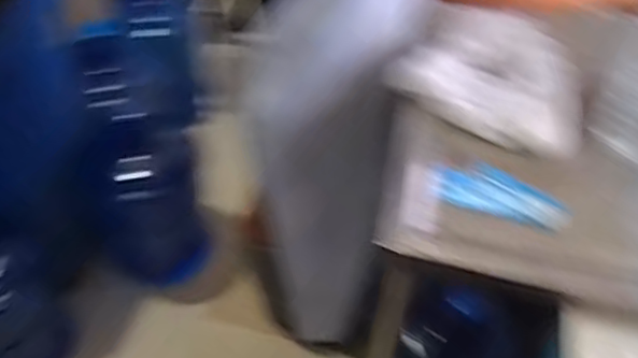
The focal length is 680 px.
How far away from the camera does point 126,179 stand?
4.645 feet

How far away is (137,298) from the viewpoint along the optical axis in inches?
62.06

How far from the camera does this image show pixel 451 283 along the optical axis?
43.89 inches

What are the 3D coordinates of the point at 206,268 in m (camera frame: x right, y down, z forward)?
(-0.261, 0.207, 1.578)

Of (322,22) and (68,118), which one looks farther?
(68,118)

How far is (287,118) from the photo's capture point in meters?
1.028

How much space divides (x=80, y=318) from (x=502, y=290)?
97.5 centimetres

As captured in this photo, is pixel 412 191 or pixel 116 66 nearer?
pixel 412 191

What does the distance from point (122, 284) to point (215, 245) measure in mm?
232

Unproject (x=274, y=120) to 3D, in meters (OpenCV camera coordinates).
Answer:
(-0.067, -0.089, 1.034)

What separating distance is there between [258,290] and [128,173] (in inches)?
15.61

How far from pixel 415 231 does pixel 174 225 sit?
95.5 cm

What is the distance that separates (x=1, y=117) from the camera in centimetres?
149.9

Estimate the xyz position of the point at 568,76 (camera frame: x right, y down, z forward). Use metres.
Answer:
(0.329, -0.135, 0.879)

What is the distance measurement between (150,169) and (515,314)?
820 millimetres

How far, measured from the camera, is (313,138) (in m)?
1.031

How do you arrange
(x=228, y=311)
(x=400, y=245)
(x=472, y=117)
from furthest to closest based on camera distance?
(x=228, y=311) > (x=472, y=117) > (x=400, y=245)

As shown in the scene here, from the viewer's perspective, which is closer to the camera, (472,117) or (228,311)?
(472,117)

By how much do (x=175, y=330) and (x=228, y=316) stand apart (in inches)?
4.90

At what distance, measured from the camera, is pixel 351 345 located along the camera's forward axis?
1416mm

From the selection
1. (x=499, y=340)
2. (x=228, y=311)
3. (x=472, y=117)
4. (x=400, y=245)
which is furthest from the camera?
(x=228, y=311)

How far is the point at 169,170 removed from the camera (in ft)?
4.903

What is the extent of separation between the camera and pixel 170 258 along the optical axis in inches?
62.24
